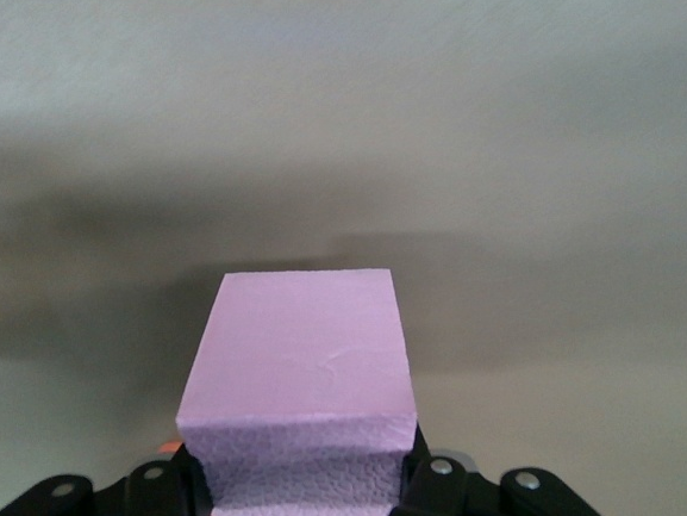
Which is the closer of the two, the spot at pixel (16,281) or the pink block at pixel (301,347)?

pink block at pixel (301,347)

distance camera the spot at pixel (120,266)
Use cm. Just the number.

22.4

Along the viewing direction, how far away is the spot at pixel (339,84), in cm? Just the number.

19.1

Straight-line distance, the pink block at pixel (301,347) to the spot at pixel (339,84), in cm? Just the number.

11.5

